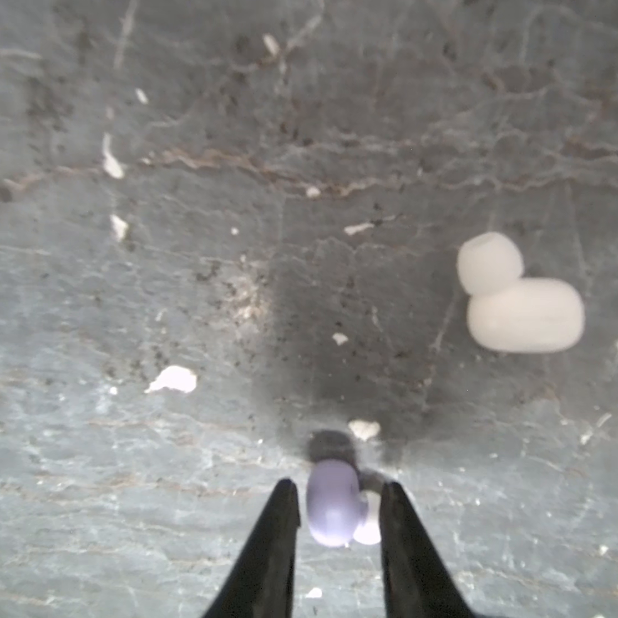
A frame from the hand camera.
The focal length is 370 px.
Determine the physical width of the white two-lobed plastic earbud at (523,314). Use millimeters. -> 20
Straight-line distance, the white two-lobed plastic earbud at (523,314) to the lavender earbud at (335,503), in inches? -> 2.5
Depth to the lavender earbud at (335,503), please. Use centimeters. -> 9.5
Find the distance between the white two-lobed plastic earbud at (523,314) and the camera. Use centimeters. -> 7.1
